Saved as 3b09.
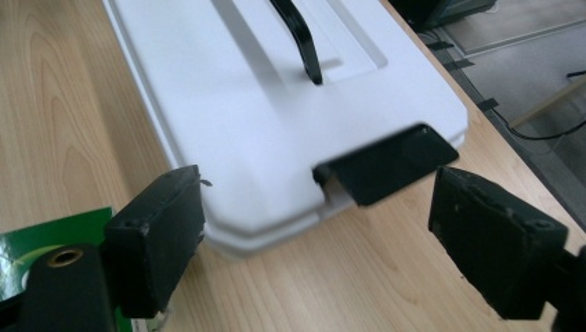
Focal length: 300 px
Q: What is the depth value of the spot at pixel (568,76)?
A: The depth is 164.7 centimetres.
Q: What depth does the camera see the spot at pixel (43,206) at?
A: The spot at pixel (43,206) sits about 24.5 centimetres away.
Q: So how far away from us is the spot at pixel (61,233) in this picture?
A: I'd estimate 17.2 centimetres.
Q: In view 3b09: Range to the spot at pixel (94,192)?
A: Depth: 25.8 centimetres.
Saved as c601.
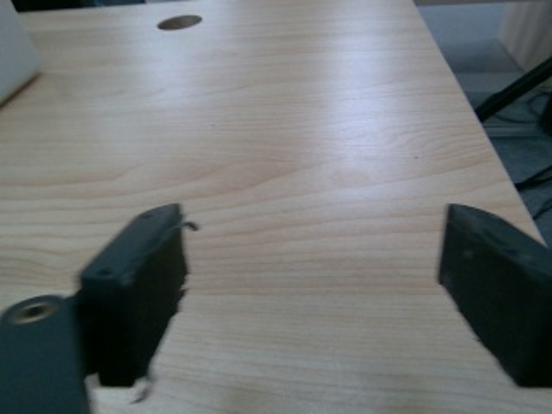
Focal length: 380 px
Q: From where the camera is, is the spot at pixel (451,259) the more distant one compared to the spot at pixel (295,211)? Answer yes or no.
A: No
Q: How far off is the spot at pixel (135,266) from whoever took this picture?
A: Its depth is about 6.9 centimetres.
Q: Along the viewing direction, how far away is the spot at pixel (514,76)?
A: Estimated at 155.3 centimetres.
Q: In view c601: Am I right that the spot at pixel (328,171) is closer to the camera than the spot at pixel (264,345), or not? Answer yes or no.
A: No
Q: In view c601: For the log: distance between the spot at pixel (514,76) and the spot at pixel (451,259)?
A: Approximately 184.2 centimetres.
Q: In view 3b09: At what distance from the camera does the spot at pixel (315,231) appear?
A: 28.5 centimetres.
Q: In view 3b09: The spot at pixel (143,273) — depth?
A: About 6.5 centimetres.
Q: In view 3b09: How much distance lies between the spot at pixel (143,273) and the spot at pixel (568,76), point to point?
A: 227.8 centimetres
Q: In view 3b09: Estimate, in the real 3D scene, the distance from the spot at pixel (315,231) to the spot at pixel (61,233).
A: Approximately 19.4 centimetres.
